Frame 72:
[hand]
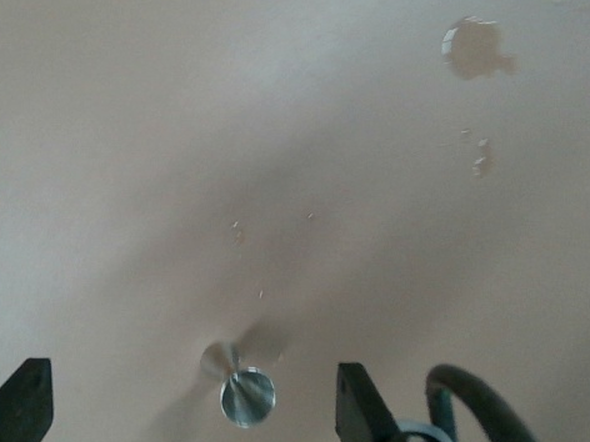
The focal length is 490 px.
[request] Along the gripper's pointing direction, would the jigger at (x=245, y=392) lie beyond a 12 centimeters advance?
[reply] yes
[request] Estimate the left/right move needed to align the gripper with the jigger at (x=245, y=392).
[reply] right 2.8 centimeters
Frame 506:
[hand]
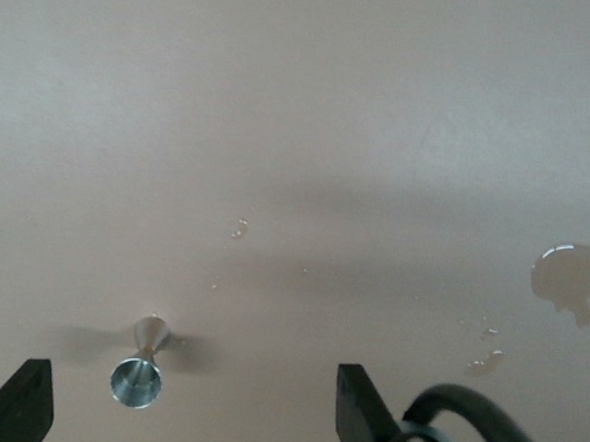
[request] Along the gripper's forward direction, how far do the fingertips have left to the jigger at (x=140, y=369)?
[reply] 28.8 centimeters
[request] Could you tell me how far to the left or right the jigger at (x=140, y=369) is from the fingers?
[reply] left 7.1 centimeters
